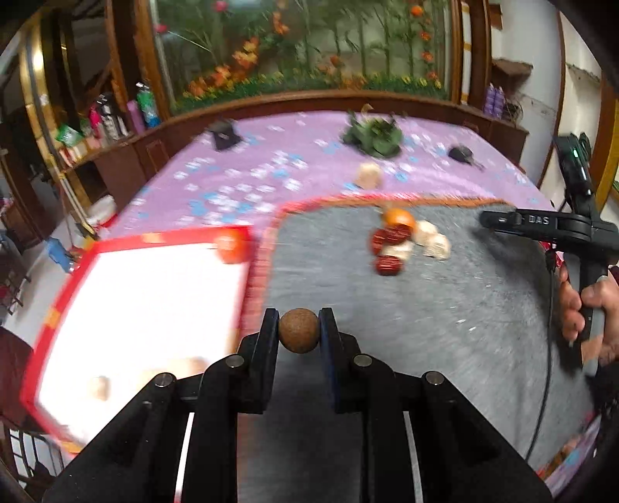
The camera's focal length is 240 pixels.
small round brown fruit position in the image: <299, 330>
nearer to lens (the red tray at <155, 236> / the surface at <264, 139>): The red tray at <155, 236>
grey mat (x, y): <445, 310>
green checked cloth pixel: Not found
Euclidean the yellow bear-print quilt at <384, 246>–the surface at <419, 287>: No yellow bear-print quilt in view
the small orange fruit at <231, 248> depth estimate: 228 millimeters
